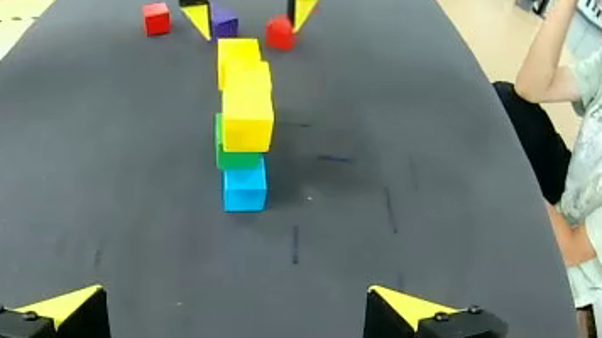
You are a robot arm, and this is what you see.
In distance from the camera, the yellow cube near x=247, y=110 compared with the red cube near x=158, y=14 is closer.
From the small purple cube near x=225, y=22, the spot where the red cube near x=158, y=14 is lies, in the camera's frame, 8.4 cm to the left, 2.0 cm up and 0.9 cm forward.
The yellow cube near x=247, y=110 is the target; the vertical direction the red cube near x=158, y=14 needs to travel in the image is down.
